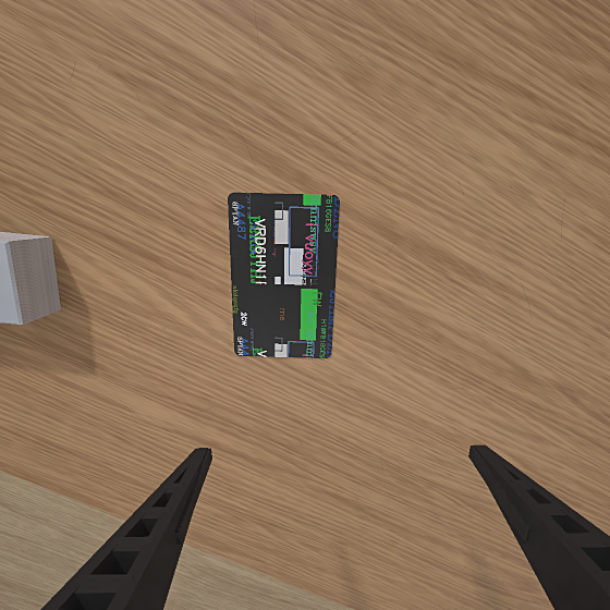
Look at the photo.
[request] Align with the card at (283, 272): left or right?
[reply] left
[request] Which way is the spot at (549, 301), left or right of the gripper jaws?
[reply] right
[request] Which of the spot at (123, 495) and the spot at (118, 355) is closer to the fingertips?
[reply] the spot at (118, 355)
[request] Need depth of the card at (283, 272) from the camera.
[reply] around 0.163m
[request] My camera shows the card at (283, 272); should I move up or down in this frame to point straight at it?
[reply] up
